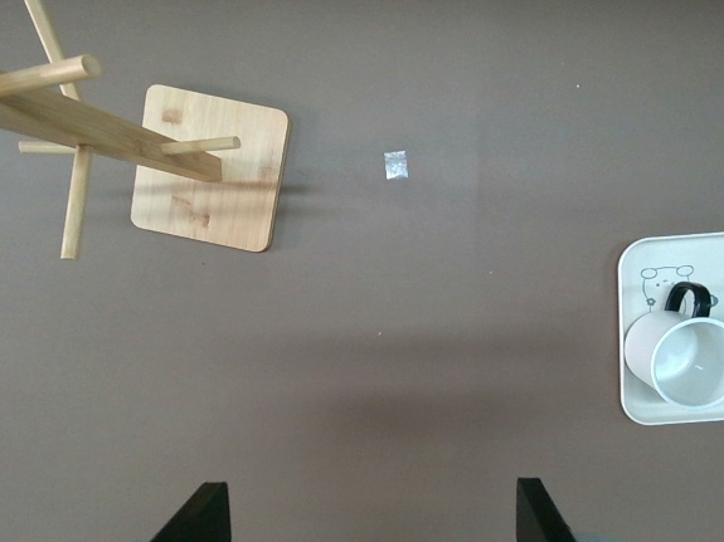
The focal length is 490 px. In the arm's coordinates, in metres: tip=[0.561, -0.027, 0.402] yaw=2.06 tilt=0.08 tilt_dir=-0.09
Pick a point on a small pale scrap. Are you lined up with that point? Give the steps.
Small pale scrap: at (395, 160)
Going straight down, the gripper lands at: (412, 309)
Error right in the picture ≈ -0.016 m
Error up in the picture ≈ 0.166 m
Picture right, in the arm's axes = (cos(yaw), sin(yaw)) = (cos(2.06), sin(2.06)) = (-0.470, 0.883)
Picture up, in the arm's axes = (-sin(yaw), cos(yaw)) = (-0.883, -0.470)
Move = error right · picture right + error up · picture up = -0.016 · (-0.470, 0.883) + 0.166 · (-0.883, -0.470) = (-0.139, -0.092) m
New position = tip + move = (0.561, -0.027) + (-0.139, -0.092) = (0.422, -0.119) m
Length of the move = √((-0.139)² + (-0.092)²) = 0.167 m
Lined up (within 0.02 m)? 0.167 ≥ 0.02, so no
